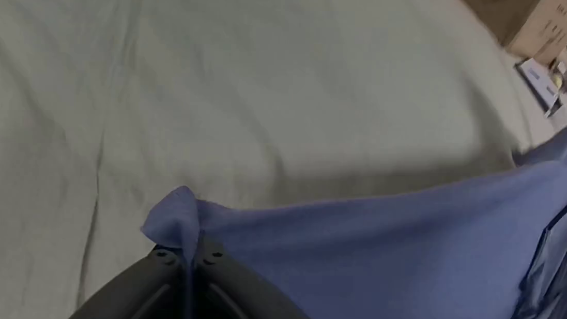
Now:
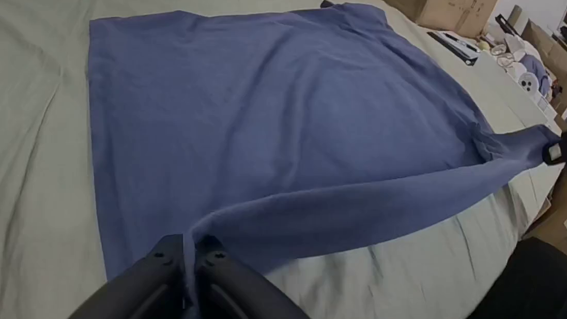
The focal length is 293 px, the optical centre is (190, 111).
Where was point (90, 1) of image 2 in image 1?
[129, 14]
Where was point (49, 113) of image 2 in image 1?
[85, 261]
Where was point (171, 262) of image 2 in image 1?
on the gripper
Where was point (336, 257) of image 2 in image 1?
out of view
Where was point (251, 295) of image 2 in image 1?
on the gripper
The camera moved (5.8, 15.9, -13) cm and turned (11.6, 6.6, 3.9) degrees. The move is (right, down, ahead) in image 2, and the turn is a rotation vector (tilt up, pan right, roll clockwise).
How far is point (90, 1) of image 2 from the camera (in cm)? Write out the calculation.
Match in image 1: (129, 14)
Lens distortion: too large to triangulate
Depth by eye ≈ 50.2 cm
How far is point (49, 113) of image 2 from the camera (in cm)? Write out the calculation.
Match in image 1: (85, 261)
Lens distortion: too large to triangulate
Depth by eye ≈ 29.4 cm
